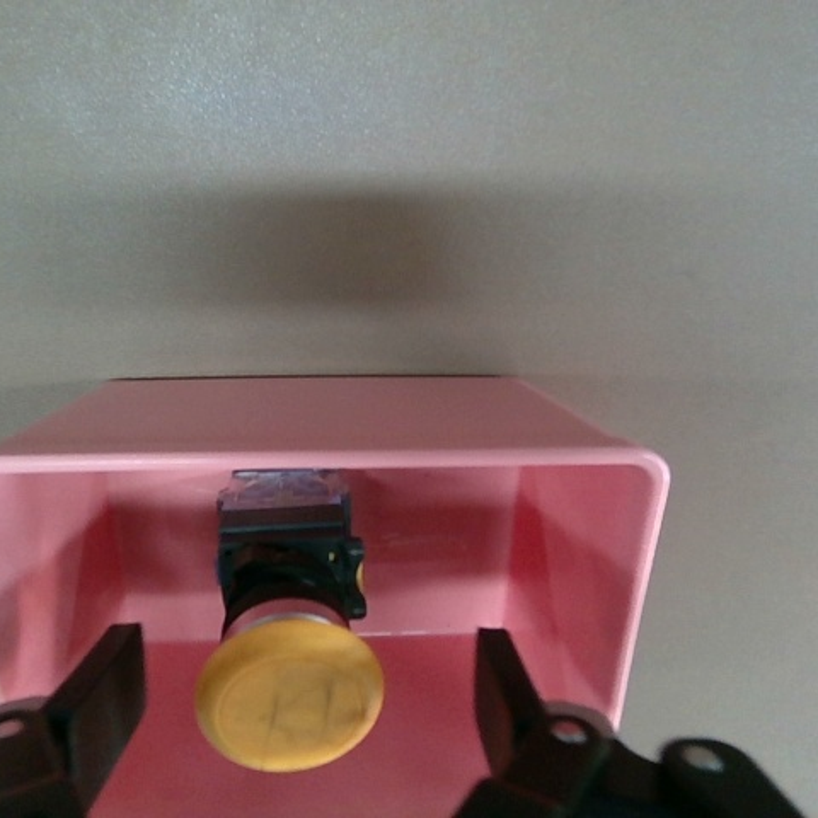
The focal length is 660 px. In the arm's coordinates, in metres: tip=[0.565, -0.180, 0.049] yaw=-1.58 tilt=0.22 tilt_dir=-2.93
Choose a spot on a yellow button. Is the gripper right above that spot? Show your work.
Yellow button: pixel (288, 691)
Where the gripper would land: (315, 651)
Gap right in the image: about -0.005 m
Gap up in the image: about 0.016 m (as if seen from straight overhead; perspective puts the point's pixel below the landing spot)
Image right, in the arm's axes = (cos(yaw), sin(yaw)) = (cos(-1.58), sin(-1.58)) = (-0.009, -1.000)
Image up, in the arm's axes = (-sin(yaw), cos(yaw)) = (1.000, -0.009)
Move = gap right * image right + gap up * image up = -0.005 * (-0.009, -1.000) + 0.016 * (1.000, -0.009) = (0.016, 0.005) m
New position = tip + move = (0.565, -0.180) + (0.016, 0.005) = (0.581, -0.175) m
Length of the move = sqrt(0.016^2 + 0.005^2) = 0.017 m
Lined up (within 0.02 m)? 0.017 < 0.02, so yes
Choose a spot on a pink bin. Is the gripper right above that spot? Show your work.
Pink bin: pixel (503, 515)
Where the gripper would land: (315, 651)
Gap right in the image: about 0.060 m
Gap up in the image: about 0.010 m
Image right, in the arm's axes = (cos(yaw), sin(yaw)) = (cos(-1.58), sin(-1.58)) = (-0.009, -1.000)
Image up, in the arm's axes = (-sin(yaw), cos(yaw)) = (1.000, -0.009)
Move = gap right * image right + gap up * image up = 0.060 * (-0.009, -1.000) + 0.010 * (1.000, -0.009) = (0.009, -0.060) m
New position = tip + move = (0.565, -0.180) + (0.009, -0.060) = (0.574, -0.240) m
Length of the move = sqrt(0.009^2 + (-0.060)^2) = 0.061 m
Lined up (within 0.02 m)? 0.061 >= 0.02, so no
